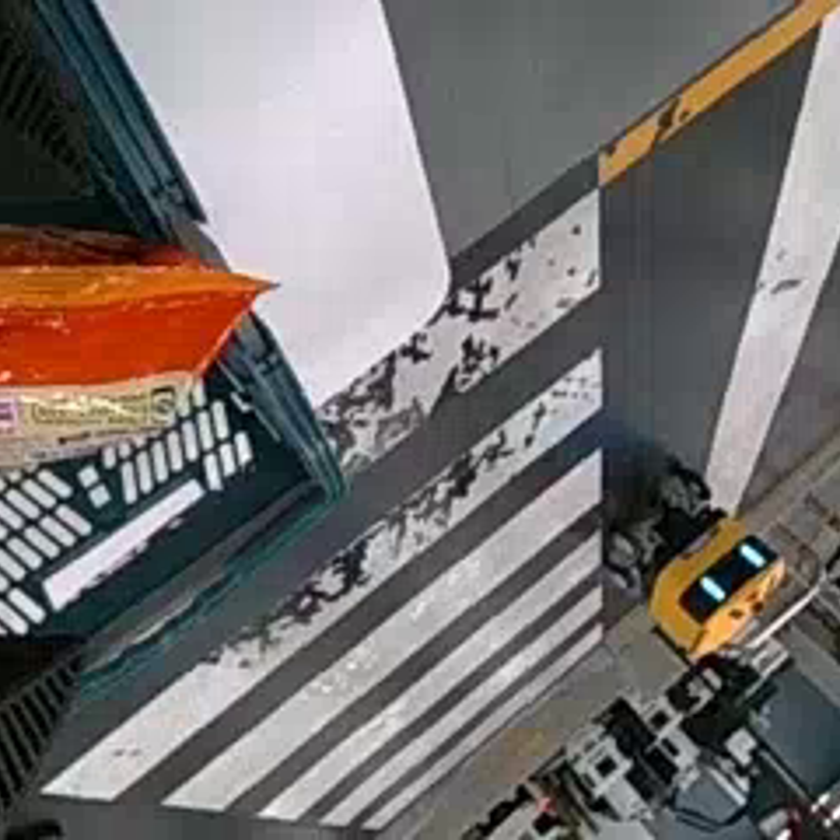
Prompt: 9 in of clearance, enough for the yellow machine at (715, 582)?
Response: No.

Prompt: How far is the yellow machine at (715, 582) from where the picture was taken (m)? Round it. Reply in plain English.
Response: The depth of the yellow machine at (715, 582) is 3.77 m.

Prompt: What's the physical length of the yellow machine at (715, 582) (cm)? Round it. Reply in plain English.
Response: In the real world, the longest dimension of the yellow machine at (715, 582) is about 72 cm.

